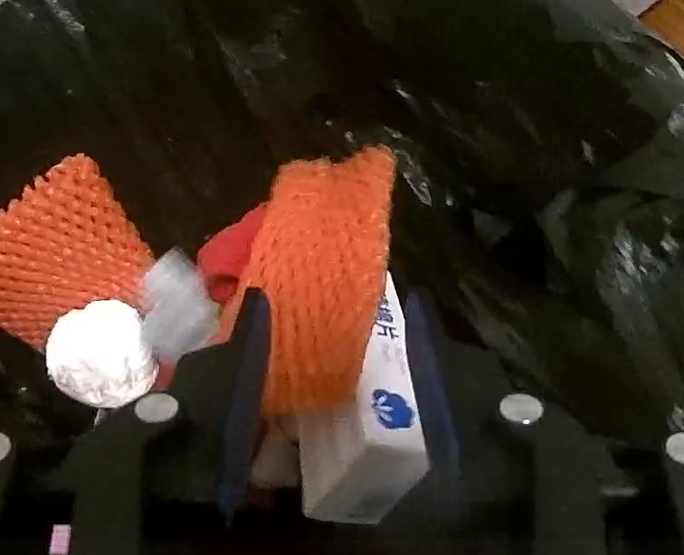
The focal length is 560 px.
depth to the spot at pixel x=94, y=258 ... 26 cm
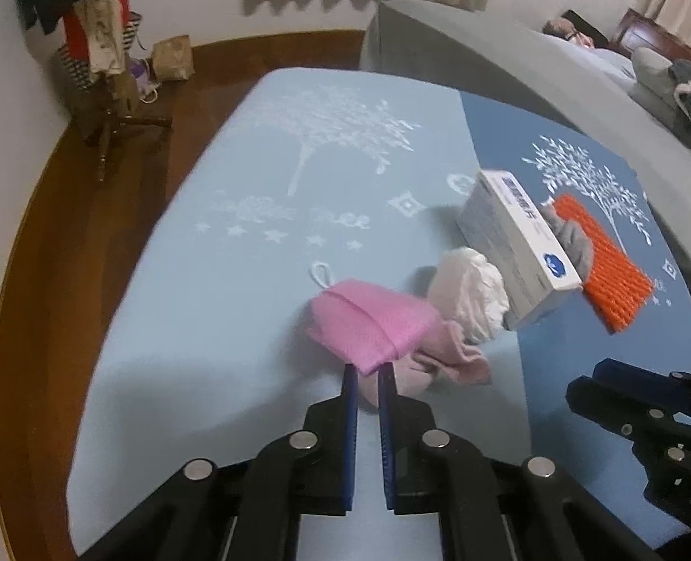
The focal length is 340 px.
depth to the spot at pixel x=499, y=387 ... 19 cm
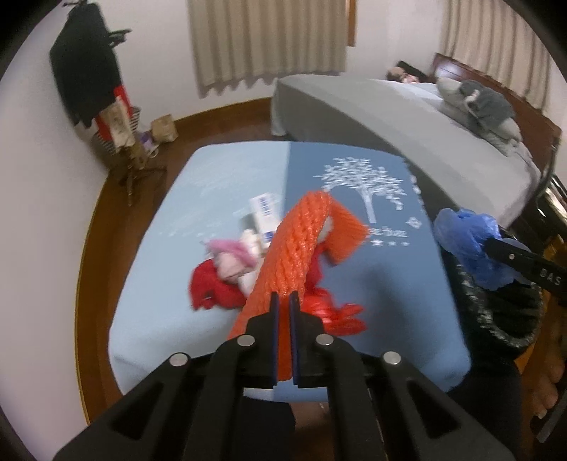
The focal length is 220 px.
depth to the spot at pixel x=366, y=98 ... 105 cm
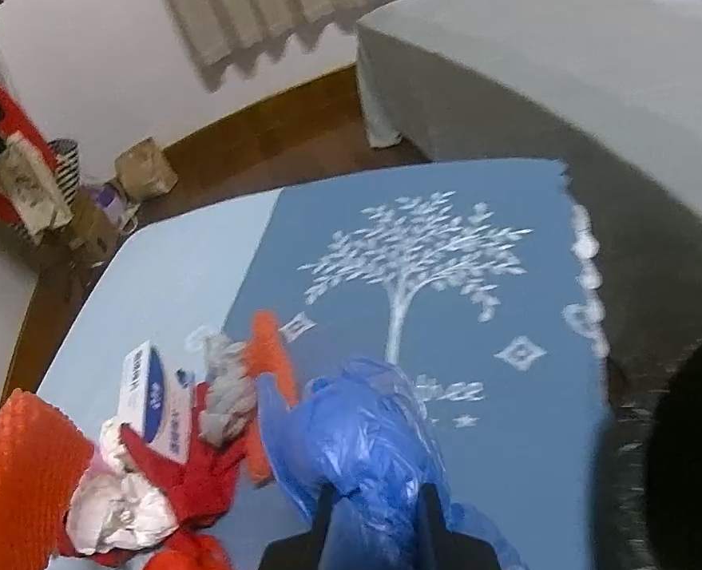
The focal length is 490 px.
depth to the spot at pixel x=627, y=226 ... 65 cm
